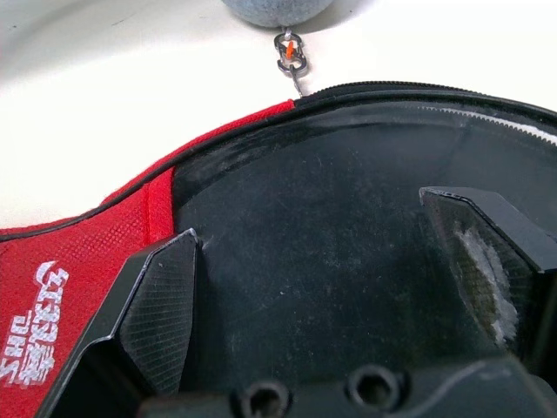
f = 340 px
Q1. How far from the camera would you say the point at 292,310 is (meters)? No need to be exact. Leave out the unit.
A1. 0.10

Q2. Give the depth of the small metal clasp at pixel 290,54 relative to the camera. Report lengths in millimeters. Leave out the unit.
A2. 142

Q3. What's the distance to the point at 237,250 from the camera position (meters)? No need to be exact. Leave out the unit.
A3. 0.11

